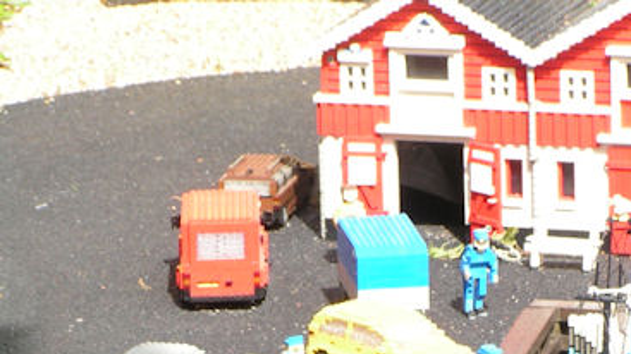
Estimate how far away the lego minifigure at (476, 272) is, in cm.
623.9
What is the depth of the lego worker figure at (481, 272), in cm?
623.9
